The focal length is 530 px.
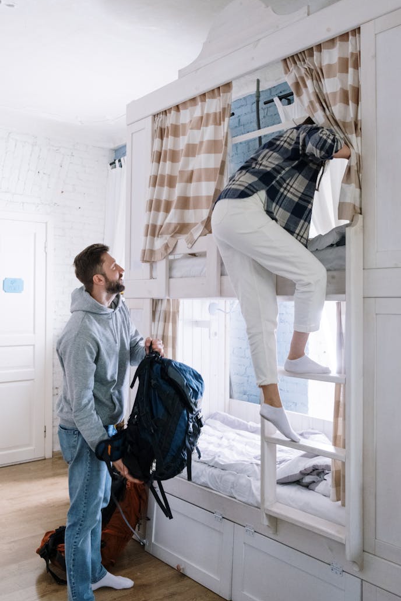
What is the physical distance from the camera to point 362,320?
205cm

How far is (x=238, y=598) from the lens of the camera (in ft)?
8.07

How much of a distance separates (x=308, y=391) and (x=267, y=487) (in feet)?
4.14

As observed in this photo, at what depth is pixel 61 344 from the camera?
7.69 ft

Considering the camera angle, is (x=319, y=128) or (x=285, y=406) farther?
(x=285, y=406)

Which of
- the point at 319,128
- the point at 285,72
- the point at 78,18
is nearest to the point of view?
the point at 319,128

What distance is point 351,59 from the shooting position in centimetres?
212

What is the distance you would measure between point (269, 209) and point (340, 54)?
70cm

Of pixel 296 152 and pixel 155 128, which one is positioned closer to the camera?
pixel 296 152

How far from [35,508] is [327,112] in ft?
10.4

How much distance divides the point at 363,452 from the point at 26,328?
3.53 m

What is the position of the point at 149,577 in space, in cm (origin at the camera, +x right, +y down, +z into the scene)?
(-26, 144, 271)

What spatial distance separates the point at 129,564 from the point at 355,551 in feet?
4.59

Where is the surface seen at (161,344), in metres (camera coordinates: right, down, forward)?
(-0.19, 0.21, 2.49)

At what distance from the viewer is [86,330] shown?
7.49 ft

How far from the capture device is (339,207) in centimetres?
201

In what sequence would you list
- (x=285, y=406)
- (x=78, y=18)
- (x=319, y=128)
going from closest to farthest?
(x=319, y=128) → (x=78, y=18) → (x=285, y=406)

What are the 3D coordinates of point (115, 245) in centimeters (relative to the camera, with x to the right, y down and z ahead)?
(-81, -52, 498)

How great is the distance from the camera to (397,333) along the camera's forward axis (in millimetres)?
1960

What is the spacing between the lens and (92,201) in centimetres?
516

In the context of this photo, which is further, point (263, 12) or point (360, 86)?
point (263, 12)

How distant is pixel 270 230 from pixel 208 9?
1.50m

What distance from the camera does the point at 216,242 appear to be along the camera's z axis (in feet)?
7.54
